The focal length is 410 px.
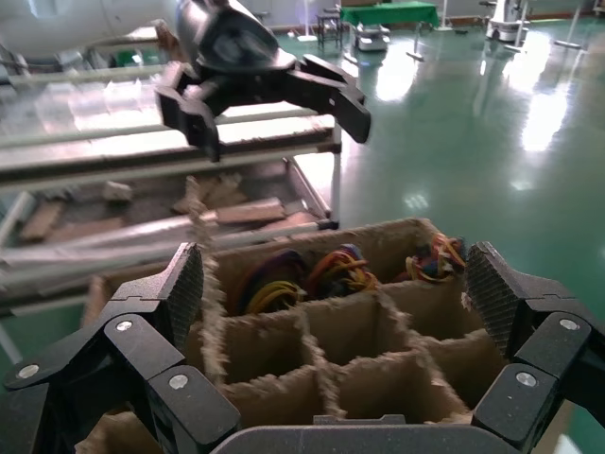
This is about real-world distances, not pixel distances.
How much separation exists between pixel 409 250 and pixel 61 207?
5.161 feet

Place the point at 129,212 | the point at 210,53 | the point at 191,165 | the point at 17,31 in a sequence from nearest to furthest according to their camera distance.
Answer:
the point at 210,53 < the point at 17,31 < the point at 191,165 < the point at 129,212

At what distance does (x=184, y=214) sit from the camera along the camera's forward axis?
1.598m

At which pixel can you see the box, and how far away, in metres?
(346, 331), 0.452 metres

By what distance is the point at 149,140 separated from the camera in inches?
44.79

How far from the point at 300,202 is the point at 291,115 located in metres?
0.512

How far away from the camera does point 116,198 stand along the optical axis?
1679 mm

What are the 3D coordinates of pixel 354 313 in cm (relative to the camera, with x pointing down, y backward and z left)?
(9.4, -44.4, -5.6)

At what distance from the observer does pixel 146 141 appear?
3.732 feet

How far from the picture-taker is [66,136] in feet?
3.360

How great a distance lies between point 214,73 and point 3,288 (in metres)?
1.287

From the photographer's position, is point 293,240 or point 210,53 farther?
point 293,240

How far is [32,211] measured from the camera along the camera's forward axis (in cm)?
164.2

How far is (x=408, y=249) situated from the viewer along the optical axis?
0.534 metres

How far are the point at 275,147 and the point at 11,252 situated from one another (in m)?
0.955

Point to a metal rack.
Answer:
(138, 181)

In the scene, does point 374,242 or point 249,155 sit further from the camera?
point 249,155

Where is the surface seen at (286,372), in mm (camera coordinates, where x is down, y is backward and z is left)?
(162, -457, 17)

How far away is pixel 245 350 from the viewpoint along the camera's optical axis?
16.87 inches
